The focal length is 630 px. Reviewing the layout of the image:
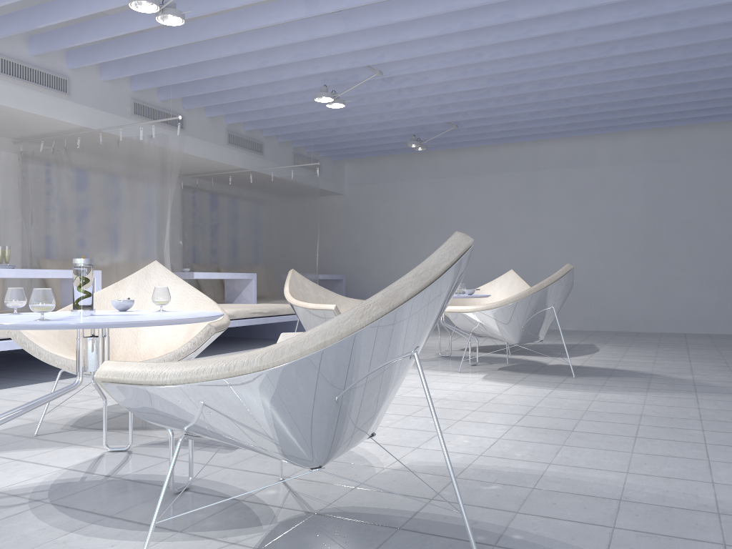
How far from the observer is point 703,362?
4931 mm

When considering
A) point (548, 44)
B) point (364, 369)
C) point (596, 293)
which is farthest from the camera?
point (596, 293)

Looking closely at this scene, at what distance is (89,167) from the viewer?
18.0 ft

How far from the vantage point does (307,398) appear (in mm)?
1313

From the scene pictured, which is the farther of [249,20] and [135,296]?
[249,20]

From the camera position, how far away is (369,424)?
156 centimetres

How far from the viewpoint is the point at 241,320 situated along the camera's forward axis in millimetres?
5784

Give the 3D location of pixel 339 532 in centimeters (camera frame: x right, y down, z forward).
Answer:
(-7, 66, 161)

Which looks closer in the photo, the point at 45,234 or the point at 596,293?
the point at 45,234

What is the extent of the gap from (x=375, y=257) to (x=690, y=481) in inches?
302

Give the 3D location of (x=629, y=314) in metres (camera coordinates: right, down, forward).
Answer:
(3.34, 0.50, 8.03)

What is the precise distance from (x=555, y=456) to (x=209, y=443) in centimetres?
133

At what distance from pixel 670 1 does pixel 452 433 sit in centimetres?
343

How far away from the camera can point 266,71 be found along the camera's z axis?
5719 millimetres

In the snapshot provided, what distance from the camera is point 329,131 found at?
25.7ft

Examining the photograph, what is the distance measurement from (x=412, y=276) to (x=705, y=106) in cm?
655

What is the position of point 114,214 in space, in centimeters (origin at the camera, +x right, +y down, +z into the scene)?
(-216, -52, 545)

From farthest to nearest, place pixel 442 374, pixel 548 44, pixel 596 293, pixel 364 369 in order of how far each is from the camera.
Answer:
pixel 596 293, pixel 548 44, pixel 442 374, pixel 364 369

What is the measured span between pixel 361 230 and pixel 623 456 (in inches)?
299

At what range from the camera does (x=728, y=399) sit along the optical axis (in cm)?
339

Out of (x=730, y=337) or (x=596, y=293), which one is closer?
(x=730, y=337)

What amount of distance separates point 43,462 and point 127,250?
10.7ft

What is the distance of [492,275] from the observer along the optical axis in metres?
8.80
